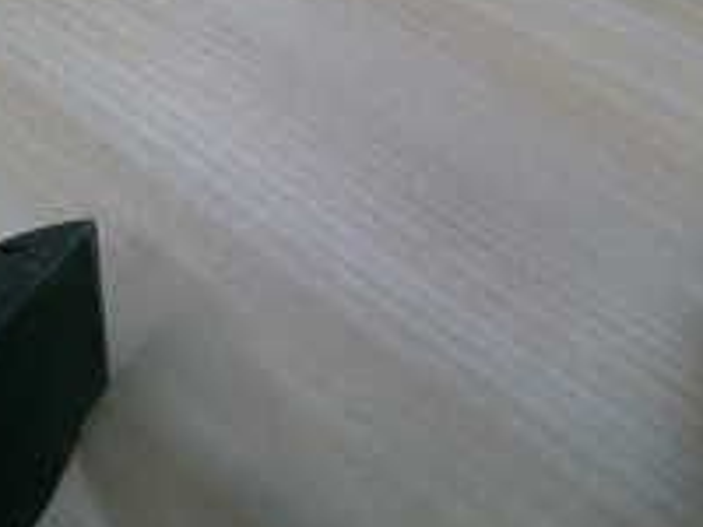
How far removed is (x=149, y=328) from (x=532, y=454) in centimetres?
5.4

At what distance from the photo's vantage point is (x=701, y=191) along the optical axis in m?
0.114

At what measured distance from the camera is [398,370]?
10.4 centimetres

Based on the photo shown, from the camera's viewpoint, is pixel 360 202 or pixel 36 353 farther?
pixel 360 202

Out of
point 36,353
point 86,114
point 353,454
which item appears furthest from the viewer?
point 86,114

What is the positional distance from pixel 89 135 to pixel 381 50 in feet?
0.160

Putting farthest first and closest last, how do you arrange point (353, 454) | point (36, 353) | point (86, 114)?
point (86, 114) > point (353, 454) > point (36, 353)

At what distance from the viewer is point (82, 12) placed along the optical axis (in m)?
0.129

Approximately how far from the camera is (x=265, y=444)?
0.100 meters

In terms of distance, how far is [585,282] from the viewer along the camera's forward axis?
10.9cm

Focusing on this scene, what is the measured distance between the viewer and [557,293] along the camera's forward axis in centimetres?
10.8

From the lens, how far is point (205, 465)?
9.9 cm

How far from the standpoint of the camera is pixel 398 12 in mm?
128

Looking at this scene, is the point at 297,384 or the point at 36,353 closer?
the point at 36,353

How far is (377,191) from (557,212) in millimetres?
27

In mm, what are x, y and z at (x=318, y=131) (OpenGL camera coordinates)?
(-5, 21, -119)

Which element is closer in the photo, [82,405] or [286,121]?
[82,405]

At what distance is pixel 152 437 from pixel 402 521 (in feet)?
0.110

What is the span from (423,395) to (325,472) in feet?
0.053

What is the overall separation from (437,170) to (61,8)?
0.071 m

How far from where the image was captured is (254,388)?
103 mm

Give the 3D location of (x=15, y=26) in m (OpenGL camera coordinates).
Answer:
(-0.057, 0.041, -0.127)

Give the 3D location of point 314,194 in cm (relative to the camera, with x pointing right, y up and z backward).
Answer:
(-0.5, 1.0, -11.4)
